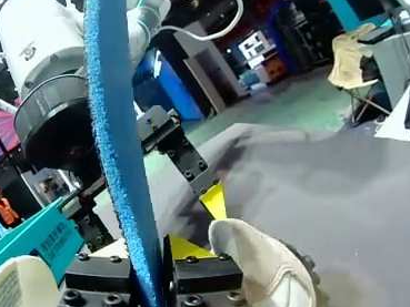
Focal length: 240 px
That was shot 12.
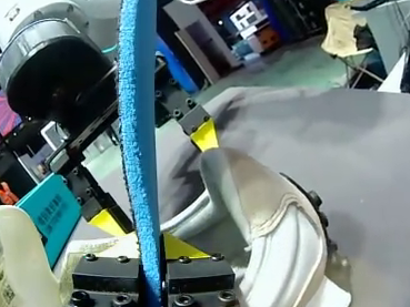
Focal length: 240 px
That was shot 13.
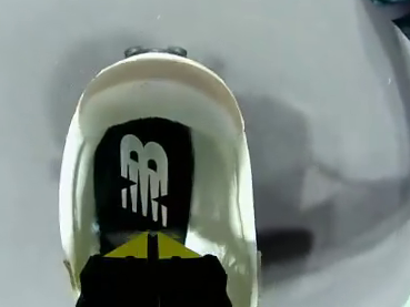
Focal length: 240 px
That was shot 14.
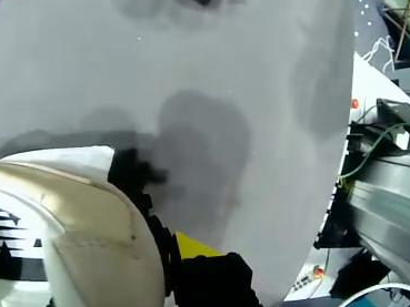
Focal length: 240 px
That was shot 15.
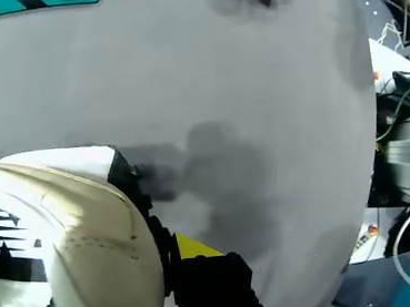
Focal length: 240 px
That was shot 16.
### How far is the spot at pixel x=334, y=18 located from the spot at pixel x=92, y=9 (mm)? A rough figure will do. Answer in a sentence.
distance from the spot at pixel x=334, y=18 to the spot at pixel x=92, y=9 is roughly 528 mm

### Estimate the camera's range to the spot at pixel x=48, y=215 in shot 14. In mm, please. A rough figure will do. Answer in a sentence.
The spot at pixel x=48, y=215 in shot 14 has a depth from the camera of 154 mm.

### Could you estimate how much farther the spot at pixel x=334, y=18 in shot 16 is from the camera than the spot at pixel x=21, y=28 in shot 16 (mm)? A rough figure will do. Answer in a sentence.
Along the optical axis, the spot at pixel x=334, y=18 in shot 16 lies beyond the spot at pixel x=21, y=28 in shot 16 by 70 mm.

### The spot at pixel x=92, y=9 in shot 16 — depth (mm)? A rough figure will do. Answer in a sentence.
In camera coordinates, the spot at pixel x=92, y=9 in shot 16 has a depth of 364 mm.

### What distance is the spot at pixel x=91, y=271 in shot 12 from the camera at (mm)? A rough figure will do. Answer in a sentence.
Seen from the camera, the spot at pixel x=91, y=271 in shot 12 lies at a depth of 69 mm.

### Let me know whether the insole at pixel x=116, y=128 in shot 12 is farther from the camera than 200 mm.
no

